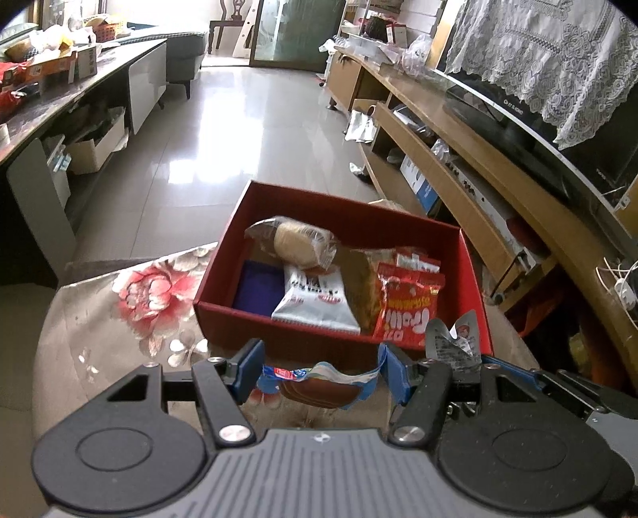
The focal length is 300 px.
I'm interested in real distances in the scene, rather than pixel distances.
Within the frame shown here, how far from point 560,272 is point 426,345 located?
0.412 m

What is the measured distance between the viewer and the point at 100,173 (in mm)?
611

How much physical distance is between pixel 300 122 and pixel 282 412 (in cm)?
139.7

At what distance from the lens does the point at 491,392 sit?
0.074 metres

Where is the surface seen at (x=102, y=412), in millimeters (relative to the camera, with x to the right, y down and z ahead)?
(-57, 35, 55)

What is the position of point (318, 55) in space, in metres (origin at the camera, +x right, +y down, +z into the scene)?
(-0.029, -1.991, 2.136)

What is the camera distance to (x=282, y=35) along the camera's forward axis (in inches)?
75.71

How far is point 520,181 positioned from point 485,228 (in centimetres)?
14.3

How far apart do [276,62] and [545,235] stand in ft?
8.433

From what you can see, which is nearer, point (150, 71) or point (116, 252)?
point (116, 252)

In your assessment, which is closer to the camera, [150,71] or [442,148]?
[442,148]

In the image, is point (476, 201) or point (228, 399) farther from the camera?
point (476, 201)

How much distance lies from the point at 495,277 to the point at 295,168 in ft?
2.612

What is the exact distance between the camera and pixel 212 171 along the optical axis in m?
0.918

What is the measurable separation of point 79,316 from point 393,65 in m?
1.275

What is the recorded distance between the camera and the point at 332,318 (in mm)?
246

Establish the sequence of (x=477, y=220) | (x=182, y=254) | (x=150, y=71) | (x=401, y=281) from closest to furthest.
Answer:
1. (x=401, y=281)
2. (x=182, y=254)
3. (x=477, y=220)
4. (x=150, y=71)

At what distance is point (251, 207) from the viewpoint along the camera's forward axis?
1.133 feet

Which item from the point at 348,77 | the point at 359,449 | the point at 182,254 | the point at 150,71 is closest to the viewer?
the point at 359,449

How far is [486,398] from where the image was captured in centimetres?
7.1

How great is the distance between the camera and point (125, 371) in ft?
0.762

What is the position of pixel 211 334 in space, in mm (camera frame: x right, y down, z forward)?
(-103, 54, 260)

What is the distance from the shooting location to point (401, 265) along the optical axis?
322 millimetres
